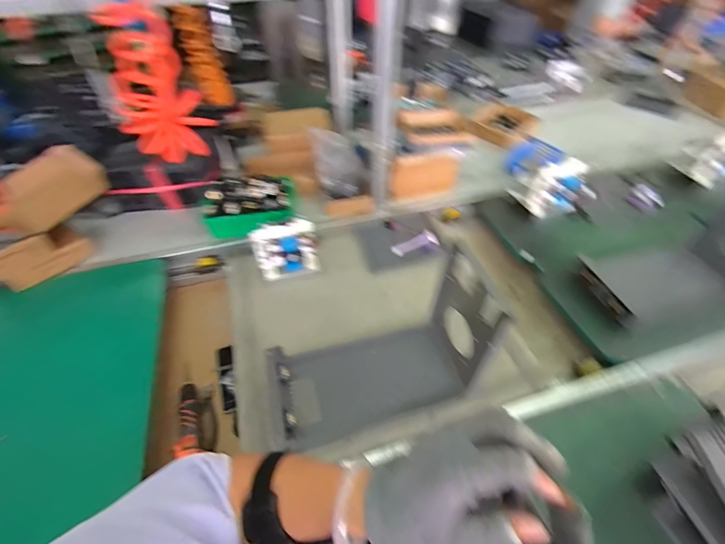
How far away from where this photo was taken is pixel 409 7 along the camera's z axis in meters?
0.68

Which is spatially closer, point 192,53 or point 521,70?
point 192,53

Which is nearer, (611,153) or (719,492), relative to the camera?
(719,492)

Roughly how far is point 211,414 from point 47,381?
1.310 feet

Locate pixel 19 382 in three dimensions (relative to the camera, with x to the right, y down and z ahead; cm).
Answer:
(-73.9, 23.8, 74.5)

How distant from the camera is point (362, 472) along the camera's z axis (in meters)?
0.28

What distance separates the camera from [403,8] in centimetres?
67.3

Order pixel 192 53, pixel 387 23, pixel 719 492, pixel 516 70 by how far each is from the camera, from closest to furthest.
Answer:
1. pixel 719 492
2. pixel 387 23
3. pixel 192 53
4. pixel 516 70

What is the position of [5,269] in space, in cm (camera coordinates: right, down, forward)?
(-76.8, -0.5, 74.4)

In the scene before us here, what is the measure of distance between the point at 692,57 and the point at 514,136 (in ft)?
3.50

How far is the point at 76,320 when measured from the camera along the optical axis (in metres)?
0.78

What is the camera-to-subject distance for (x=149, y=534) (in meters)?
0.23

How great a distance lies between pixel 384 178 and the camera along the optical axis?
0.97 metres

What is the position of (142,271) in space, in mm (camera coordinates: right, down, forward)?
(-533, -2, 838)

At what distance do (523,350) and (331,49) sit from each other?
3.408 ft

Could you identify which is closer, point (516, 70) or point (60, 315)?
point (60, 315)

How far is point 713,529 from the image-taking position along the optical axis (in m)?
0.47

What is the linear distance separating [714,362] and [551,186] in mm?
511

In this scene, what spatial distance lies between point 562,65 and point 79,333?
214.7 centimetres

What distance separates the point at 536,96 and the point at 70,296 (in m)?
1.79

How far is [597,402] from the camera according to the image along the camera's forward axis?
0.66 metres

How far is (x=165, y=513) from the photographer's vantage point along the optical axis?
0.25m

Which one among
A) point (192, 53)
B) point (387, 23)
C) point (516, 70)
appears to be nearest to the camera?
point (387, 23)
